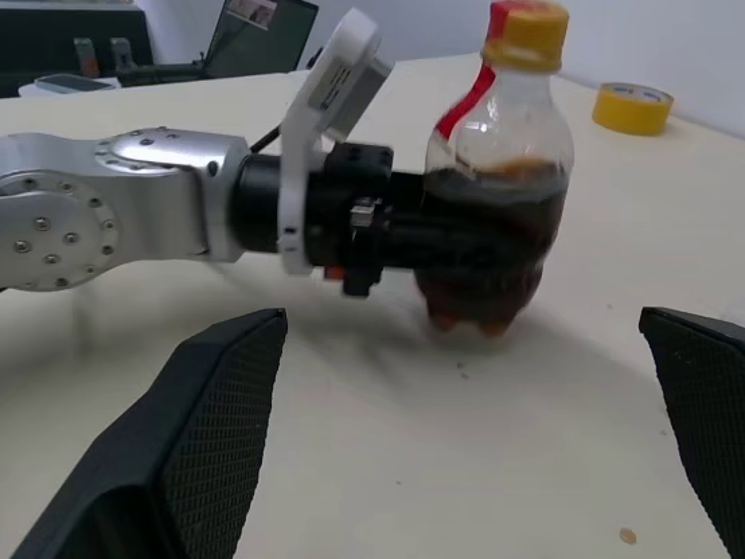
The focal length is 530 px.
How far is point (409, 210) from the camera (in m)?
0.238
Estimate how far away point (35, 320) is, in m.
0.270
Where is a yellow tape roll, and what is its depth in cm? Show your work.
Position in the image: (634, 109)
Edge pixels: (596, 100), (667, 117)
Apparent span = sqrt((667 - 596)^2 + (117 - 100)^2) = 73 px
Real span: about 8.1 cm
Distance from the camera = focal length * real span / apparent span = 530 * 8.1 / 73 = 58.8 cm
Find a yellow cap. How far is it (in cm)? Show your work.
Position in the image: (526, 38)
Edge pixels: (488, 27), (564, 40)
Apparent span = sqrt((564 - 488)^2 + (40 - 27)^2) = 77 px
Real span: about 3.0 cm
Distance from the camera = focal length * real span / apparent span = 530 * 3.0 / 77 = 20.6 cm
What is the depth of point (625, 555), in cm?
19.3
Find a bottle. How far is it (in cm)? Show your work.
Position in the image: (499, 153)
Edge pixels: (426, 155), (568, 175)
Apparent span = sqrt((568 - 426)^2 + (175 - 155)^2) = 143 px
Real span: about 6.3 cm
Distance from the camera = focal length * real span / apparent span = 530 * 6.3 / 143 = 23.3 cm
